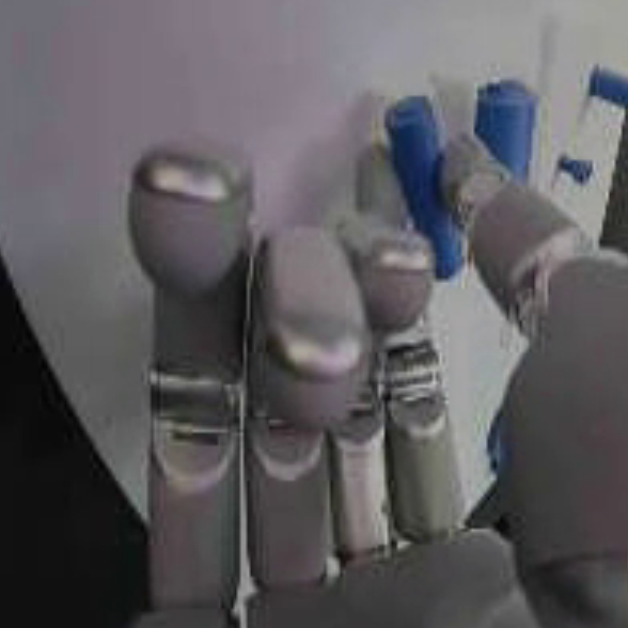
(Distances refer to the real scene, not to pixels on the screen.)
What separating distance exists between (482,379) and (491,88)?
172 mm

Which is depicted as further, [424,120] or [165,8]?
[424,120]

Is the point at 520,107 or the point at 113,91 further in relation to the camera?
the point at 520,107

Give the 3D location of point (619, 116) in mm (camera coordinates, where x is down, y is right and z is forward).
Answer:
(-127, 232, 261)

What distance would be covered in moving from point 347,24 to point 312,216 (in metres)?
0.050

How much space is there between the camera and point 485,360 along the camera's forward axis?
0.855ft

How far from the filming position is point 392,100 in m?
0.140

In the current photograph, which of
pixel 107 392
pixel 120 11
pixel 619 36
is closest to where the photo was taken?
pixel 120 11

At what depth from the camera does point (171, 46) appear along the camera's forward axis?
0.321ft

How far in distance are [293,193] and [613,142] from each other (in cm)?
29.0

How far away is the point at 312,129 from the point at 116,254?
0.207ft

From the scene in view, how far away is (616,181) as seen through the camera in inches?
12.46

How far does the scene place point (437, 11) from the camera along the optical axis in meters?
0.133

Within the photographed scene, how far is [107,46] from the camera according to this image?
0.294 ft

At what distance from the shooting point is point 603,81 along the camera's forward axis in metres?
0.191

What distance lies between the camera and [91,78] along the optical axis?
0.091m

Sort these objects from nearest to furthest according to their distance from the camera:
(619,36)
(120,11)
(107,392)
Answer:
(120,11) < (107,392) < (619,36)

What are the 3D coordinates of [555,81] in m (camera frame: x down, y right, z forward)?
(-0.100, 0.122, 0.187)

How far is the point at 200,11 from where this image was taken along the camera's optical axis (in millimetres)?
98

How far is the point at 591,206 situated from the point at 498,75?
18.3 centimetres

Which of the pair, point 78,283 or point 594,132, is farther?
point 594,132

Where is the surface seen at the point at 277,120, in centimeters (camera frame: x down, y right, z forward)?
(-4.4, -1.2, 12.1)

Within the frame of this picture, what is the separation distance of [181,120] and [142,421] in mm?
72
